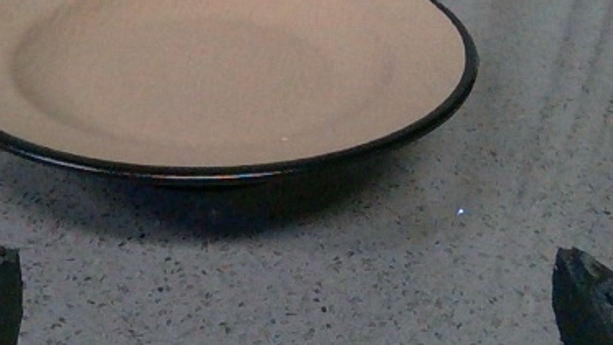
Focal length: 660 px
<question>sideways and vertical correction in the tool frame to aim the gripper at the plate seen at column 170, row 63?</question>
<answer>Move the gripper 33 millimetres left and 66 millimetres down.</answer>
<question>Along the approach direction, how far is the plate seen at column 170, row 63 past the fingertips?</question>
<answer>Estimated 214 millimetres.</answer>
